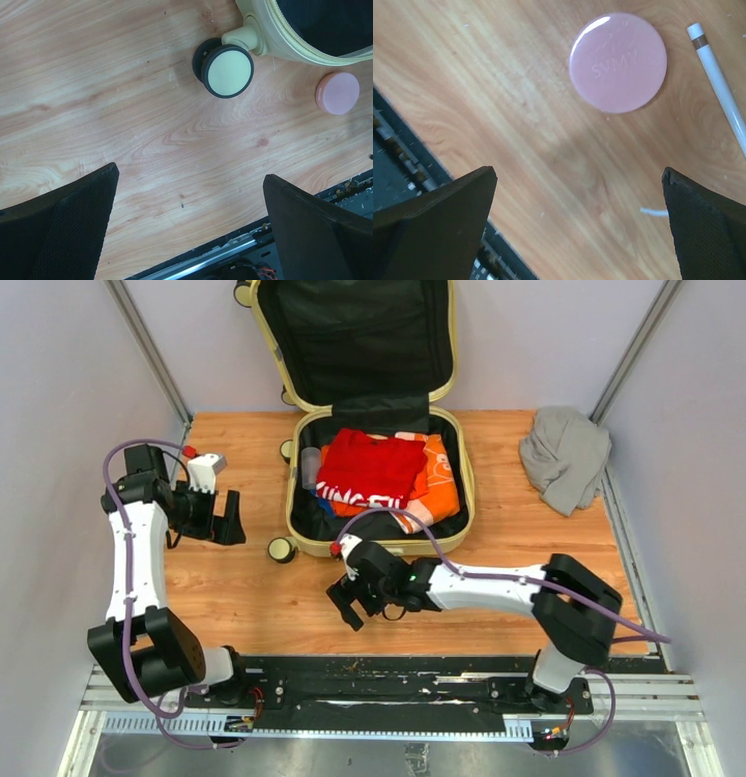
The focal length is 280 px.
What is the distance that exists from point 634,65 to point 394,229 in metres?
0.13

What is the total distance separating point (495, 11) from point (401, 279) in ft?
0.51

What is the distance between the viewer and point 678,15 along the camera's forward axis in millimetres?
156

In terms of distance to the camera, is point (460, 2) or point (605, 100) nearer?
point (605, 100)

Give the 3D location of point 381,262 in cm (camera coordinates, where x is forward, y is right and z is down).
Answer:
(7.4, -4.4, 3.0)

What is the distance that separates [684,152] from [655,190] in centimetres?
3.2

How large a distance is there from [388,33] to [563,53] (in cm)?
12.5

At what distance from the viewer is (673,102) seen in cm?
16.7

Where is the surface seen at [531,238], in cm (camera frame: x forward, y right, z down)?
(21.2, -2.0, 7.2)

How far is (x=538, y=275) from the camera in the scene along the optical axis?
0.715 ft

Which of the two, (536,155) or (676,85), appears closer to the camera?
(676,85)

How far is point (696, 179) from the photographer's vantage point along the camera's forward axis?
6.81 inches

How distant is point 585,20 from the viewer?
170 millimetres

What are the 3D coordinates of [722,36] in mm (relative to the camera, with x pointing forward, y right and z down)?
(152, 93, -59)

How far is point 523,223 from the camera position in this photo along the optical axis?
211 mm

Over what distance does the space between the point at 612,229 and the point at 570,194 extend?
0.122 ft

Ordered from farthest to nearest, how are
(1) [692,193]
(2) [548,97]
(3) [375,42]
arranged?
(3) [375,42] → (2) [548,97] → (1) [692,193]

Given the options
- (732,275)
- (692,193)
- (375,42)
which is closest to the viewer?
(732,275)

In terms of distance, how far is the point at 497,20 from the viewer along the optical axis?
18.4 cm

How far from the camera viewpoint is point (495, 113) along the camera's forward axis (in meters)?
0.20

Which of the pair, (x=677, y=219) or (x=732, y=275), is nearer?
(x=732, y=275)

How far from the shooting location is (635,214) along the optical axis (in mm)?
188

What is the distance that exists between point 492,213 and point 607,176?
9.1 centimetres
